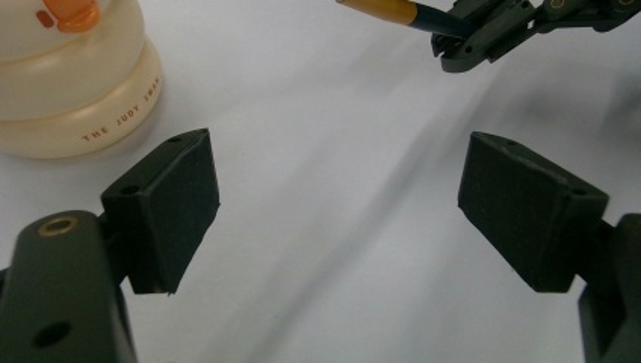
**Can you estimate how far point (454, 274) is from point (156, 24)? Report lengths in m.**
0.264 metres

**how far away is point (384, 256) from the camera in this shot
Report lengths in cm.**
18.1 centimetres

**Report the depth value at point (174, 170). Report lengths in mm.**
80 millimetres

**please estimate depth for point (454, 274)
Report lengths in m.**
0.181 metres

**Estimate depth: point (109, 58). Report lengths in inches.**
6.0 inches

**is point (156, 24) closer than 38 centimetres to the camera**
yes

